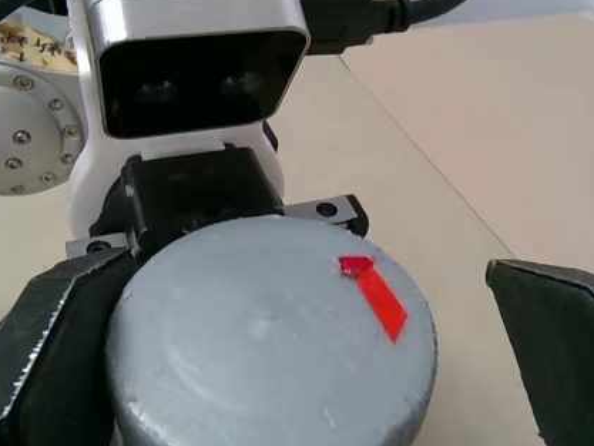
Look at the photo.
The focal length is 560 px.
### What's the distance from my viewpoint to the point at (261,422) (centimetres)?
7.0 centimetres

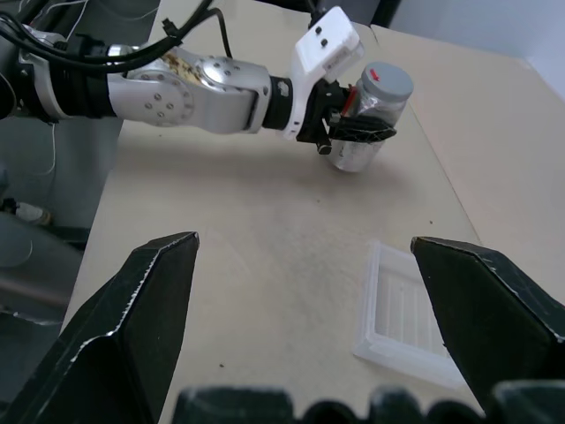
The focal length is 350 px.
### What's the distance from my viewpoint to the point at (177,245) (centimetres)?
8.5 centimetres

